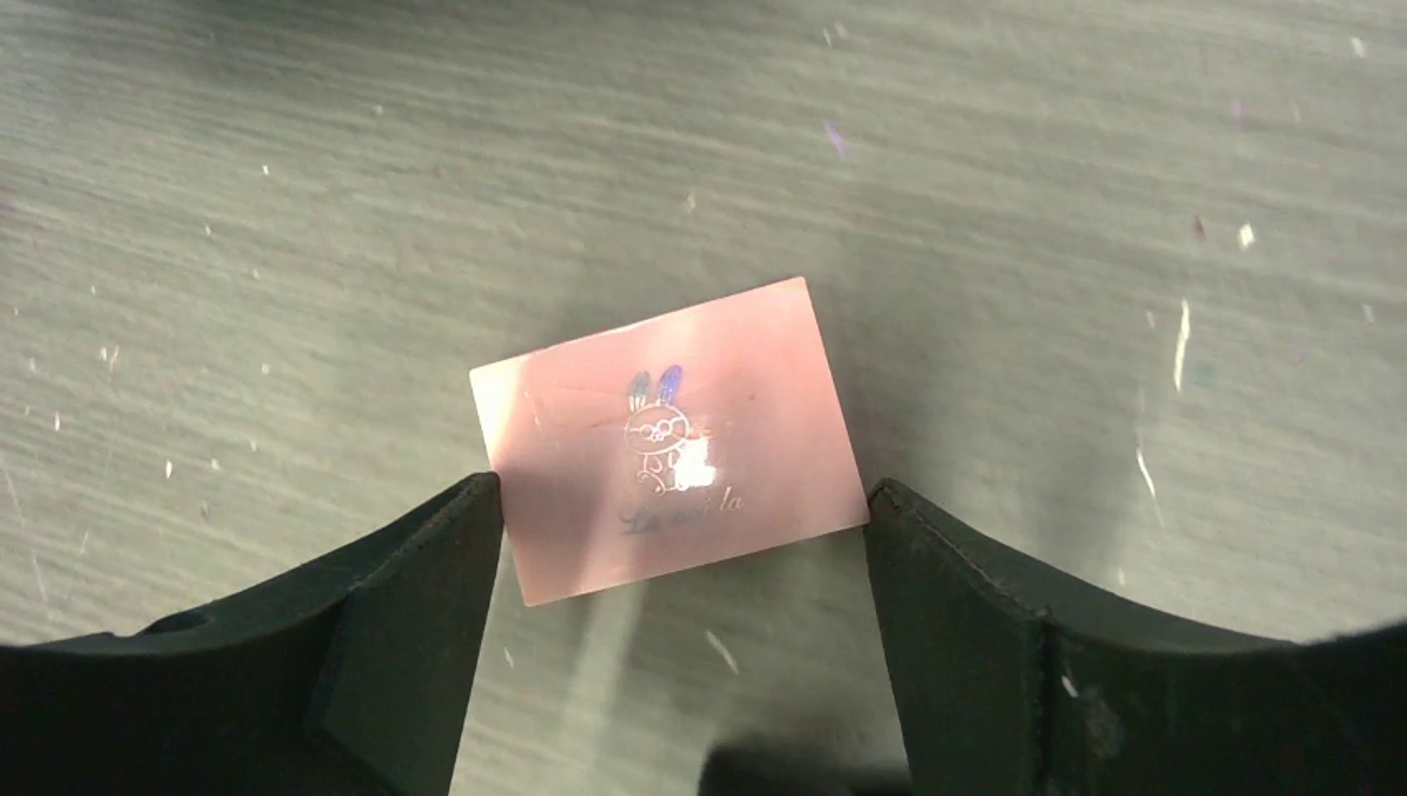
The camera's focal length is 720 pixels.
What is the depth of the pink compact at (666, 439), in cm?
14.5
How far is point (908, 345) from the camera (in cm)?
15.1
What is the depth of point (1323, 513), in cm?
13.9
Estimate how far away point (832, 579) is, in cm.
15.3
